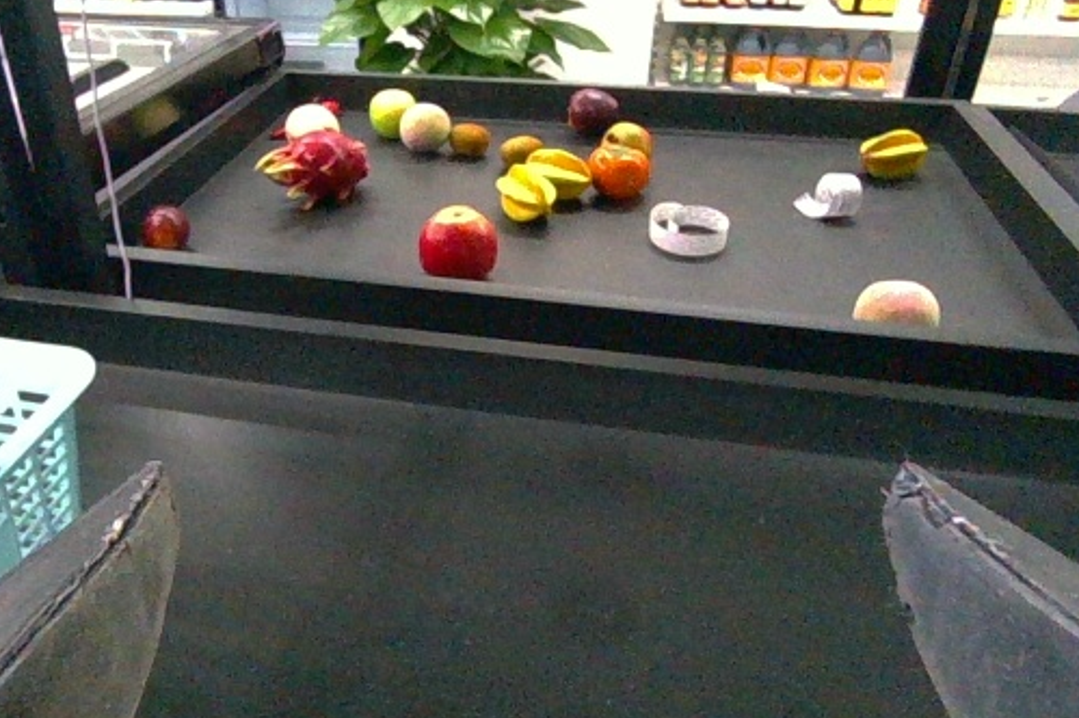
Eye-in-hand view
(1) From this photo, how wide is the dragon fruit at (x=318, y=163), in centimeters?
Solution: 11.2cm
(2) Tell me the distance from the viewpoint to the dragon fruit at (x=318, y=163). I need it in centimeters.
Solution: 118.3cm
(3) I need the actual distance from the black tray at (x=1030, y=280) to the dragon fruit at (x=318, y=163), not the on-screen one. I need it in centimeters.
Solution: 89.3cm
